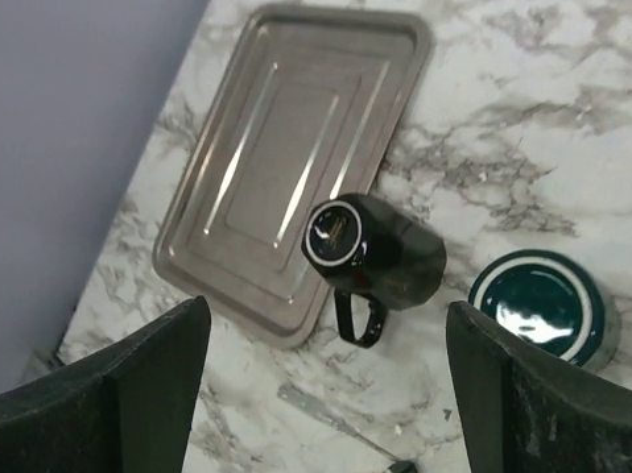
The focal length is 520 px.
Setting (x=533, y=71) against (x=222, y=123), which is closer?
(x=533, y=71)

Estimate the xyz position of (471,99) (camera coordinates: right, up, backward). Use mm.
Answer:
(138, 122, -453)

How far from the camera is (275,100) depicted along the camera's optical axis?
591 mm

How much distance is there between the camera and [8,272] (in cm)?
68.6

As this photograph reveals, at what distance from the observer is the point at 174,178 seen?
661mm

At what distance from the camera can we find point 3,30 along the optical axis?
0.597 meters

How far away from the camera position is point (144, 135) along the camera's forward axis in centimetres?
75.9

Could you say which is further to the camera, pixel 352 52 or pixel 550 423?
pixel 352 52

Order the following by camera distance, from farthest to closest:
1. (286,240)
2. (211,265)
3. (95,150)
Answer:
(95,150) → (211,265) → (286,240)

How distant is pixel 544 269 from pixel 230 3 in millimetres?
554

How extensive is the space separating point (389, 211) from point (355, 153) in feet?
0.485

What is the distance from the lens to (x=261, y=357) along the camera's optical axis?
0.519m

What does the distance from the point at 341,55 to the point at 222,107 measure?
16.7cm

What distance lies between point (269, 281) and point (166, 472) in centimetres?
41.8

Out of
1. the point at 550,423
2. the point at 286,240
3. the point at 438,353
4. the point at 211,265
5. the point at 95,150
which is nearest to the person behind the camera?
the point at 550,423

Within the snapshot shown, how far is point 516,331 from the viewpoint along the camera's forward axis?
1.009 ft

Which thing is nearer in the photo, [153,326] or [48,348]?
[153,326]

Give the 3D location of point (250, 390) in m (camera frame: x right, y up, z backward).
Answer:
(-0.066, -0.154, -0.518)

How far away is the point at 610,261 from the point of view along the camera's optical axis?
14.18 inches

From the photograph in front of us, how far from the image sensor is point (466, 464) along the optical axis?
0.384 meters

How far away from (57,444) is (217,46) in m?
0.666

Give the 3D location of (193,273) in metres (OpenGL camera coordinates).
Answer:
(-0.140, -0.043, -0.601)

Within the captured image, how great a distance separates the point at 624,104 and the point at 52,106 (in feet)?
2.071
